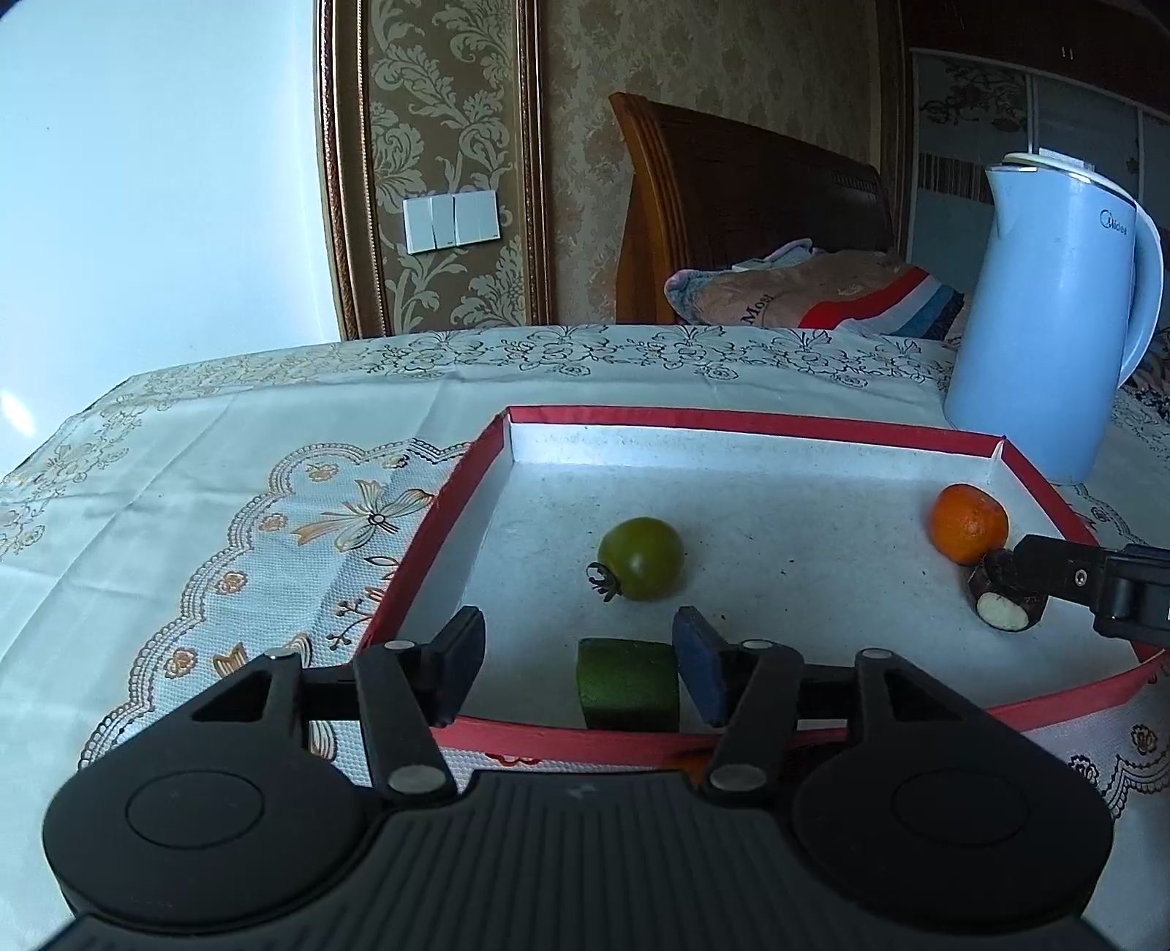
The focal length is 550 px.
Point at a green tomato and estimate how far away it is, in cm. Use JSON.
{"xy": [640, 553], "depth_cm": 20.8}
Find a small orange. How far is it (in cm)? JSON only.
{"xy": [969, 523], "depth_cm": 21.2}
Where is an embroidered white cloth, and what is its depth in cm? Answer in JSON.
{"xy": [225, 510], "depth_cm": 28.1}
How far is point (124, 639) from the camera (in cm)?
18.9
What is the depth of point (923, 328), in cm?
124.3
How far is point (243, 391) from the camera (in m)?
0.44
